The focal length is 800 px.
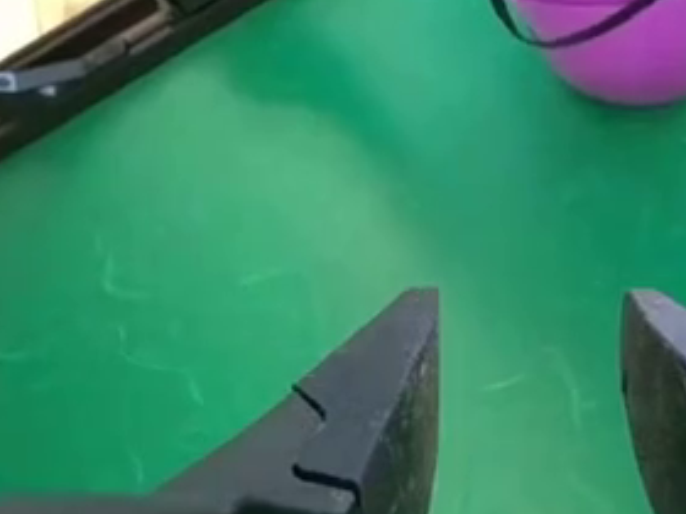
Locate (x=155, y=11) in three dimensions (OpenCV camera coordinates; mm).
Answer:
(-136, -182, 608)

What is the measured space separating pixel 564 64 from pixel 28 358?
1.183ft

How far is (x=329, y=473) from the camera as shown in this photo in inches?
2.48

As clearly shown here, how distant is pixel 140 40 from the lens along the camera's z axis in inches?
22.84

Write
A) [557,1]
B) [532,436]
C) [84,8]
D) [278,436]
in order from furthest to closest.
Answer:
[84,8] > [532,436] > [557,1] > [278,436]

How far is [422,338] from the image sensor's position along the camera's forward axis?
0.290ft

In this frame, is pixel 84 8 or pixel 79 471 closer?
pixel 79 471

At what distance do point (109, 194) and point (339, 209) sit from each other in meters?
0.170

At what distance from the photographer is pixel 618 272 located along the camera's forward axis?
381 millimetres

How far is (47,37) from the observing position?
2.046 ft

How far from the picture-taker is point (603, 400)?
0.361 meters

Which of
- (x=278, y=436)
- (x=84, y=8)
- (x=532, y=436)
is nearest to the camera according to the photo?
(x=278, y=436)

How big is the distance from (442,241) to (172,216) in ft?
0.594

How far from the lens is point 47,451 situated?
485 millimetres

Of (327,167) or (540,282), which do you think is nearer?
(540,282)

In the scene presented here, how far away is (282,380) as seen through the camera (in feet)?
1.440

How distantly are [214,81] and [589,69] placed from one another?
0.276 metres

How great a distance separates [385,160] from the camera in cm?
46.7

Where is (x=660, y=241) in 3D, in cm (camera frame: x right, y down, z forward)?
(15.7, -0.7, 37.8)

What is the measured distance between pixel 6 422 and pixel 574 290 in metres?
0.337

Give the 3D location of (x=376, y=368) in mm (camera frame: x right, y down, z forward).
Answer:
(4, 11, 81)

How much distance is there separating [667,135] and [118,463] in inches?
13.45

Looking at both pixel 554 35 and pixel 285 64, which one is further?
pixel 285 64
